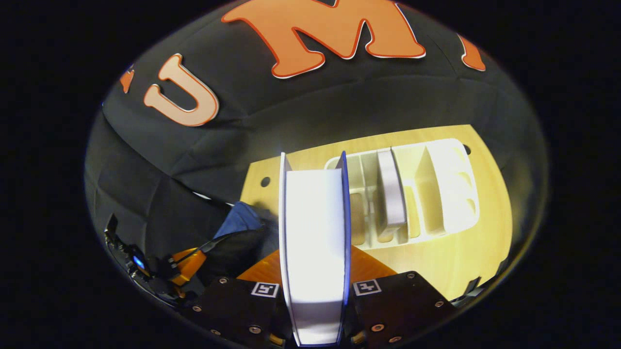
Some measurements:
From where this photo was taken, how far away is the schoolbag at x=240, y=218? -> The schoolbag at x=240, y=218 has a depth from the camera of 0.463 meters.
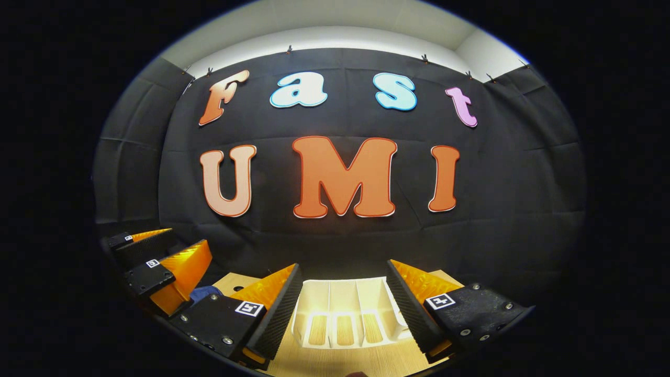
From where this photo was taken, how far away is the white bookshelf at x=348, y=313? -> The white bookshelf at x=348, y=313 has a depth from the camera of 0.425 meters.
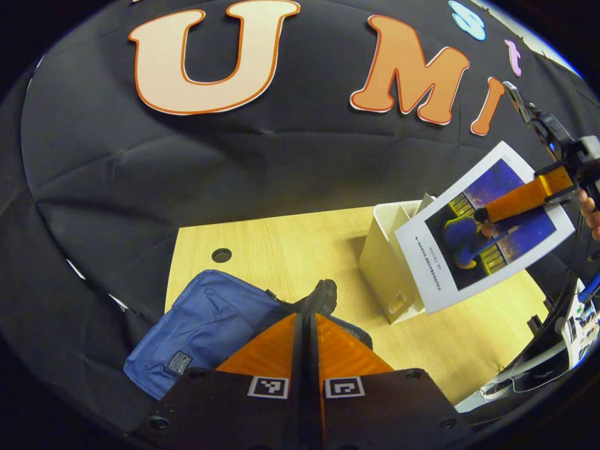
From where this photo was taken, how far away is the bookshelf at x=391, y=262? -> The bookshelf at x=391, y=262 has a depth from the camera of 0.400 meters.
